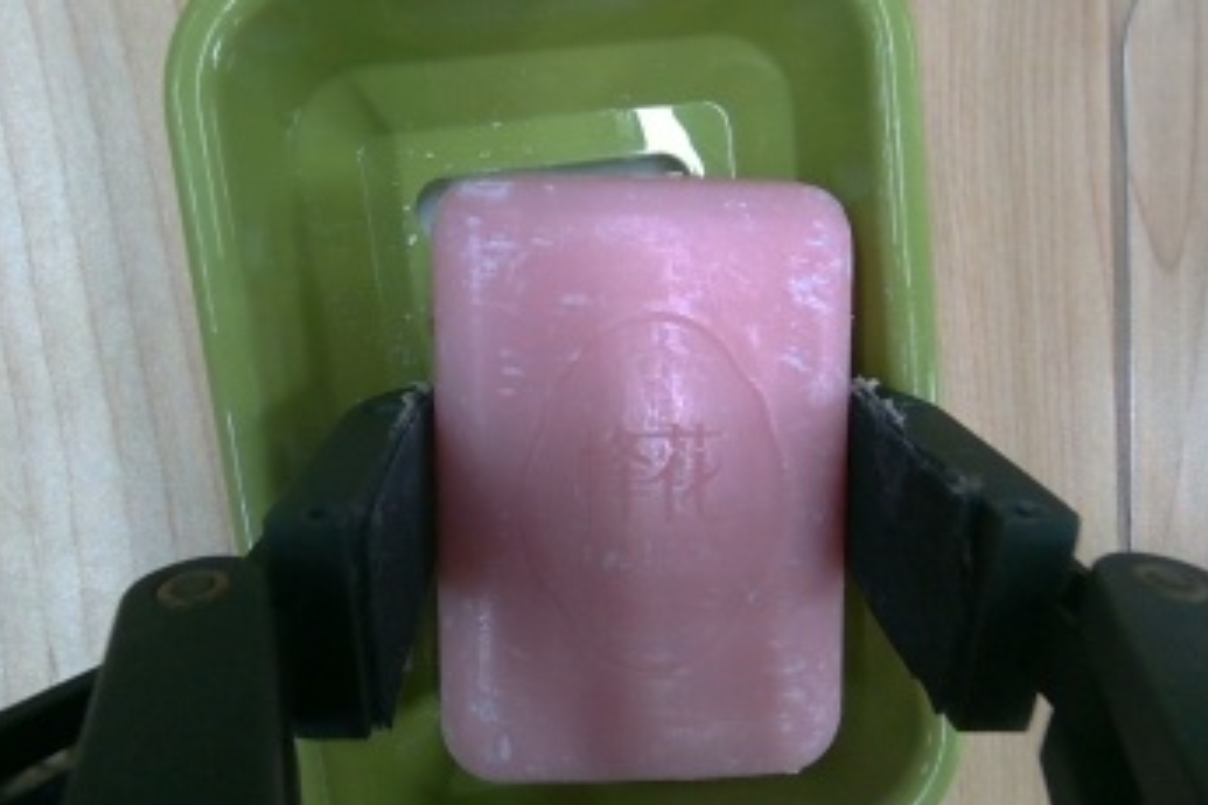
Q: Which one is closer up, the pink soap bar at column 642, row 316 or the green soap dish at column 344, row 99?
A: The pink soap bar is nearer.
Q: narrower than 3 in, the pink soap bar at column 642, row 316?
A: Yes.
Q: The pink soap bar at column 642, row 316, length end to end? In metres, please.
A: Estimated 0.064 m.
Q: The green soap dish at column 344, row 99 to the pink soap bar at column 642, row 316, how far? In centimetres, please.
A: Roughly 6.3 cm.
